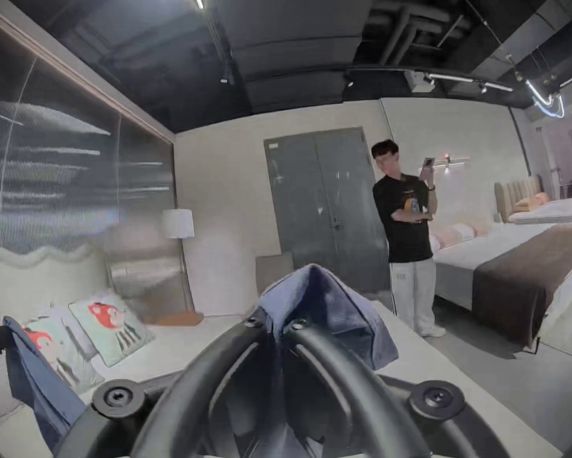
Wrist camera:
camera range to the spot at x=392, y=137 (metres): 2.9
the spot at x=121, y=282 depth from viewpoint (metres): 1.6
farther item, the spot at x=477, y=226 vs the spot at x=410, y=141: spot at x=410, y=141
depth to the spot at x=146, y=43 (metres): 1.7
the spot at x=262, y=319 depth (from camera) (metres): 0.1
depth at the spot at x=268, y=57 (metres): 1.8
